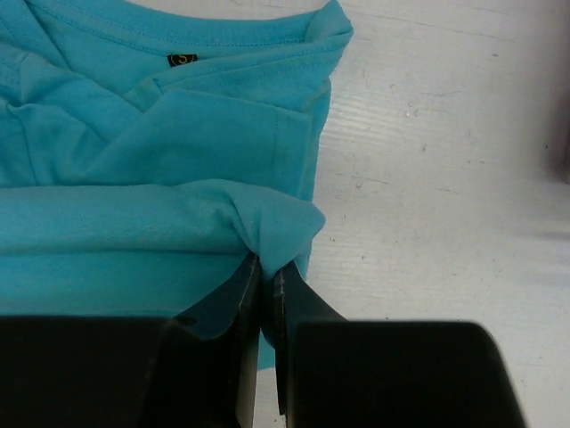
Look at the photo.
Of the pair the spot at (538, 79) and the spot at (150, 260), the one farther out is the spot at (538, 79).
The 3D distance between the spot at (521, 110) and the spot at (541, 212) comes to 7.1 cm.
Measured from the camera, the spot at (167, 330) is 4.1 cm away.
In this image, the depth of the spot at (521, 110) is roughly 21.9 cm.
When the spot at (137, 206) and the spot at (541, 212) are compared by camera distance, the farther is the spot at (541, 212).
